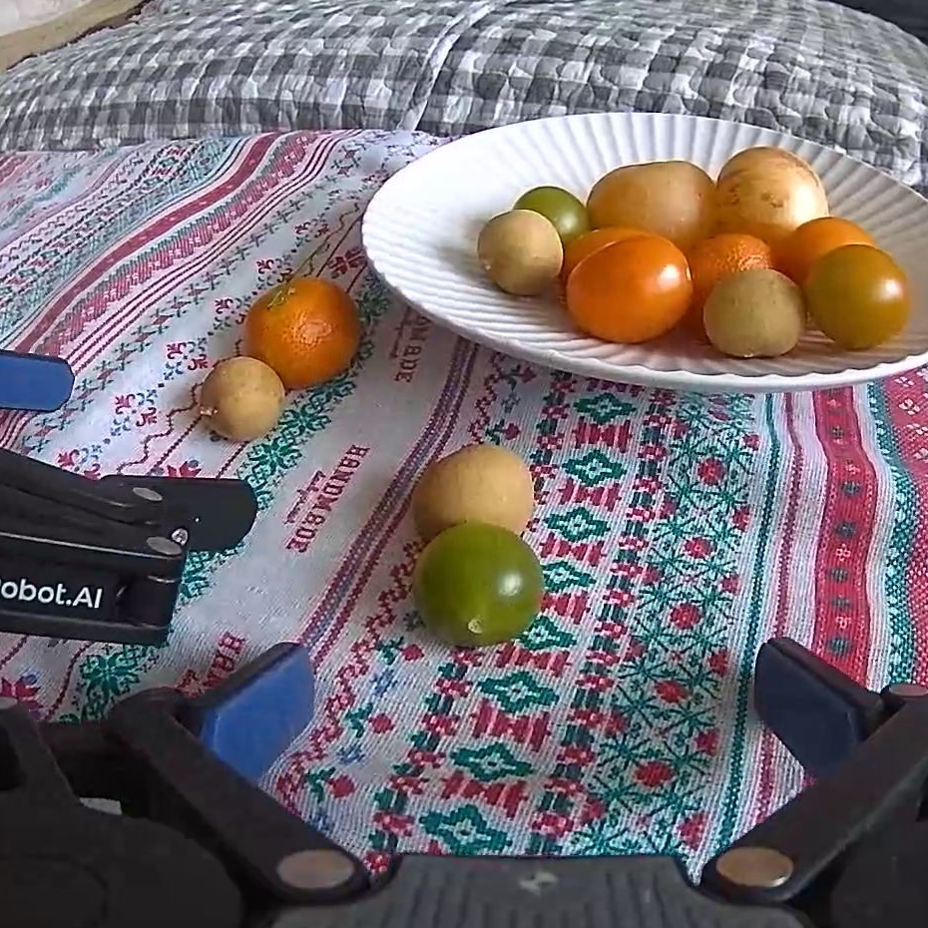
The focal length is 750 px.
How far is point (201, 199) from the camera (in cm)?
34.7
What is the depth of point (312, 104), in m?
0.393
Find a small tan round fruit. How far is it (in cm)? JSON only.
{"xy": [481, 483], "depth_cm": 17.3}
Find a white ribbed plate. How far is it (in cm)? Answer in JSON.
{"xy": [431, 209], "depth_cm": 25.7}
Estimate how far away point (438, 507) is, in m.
0.174
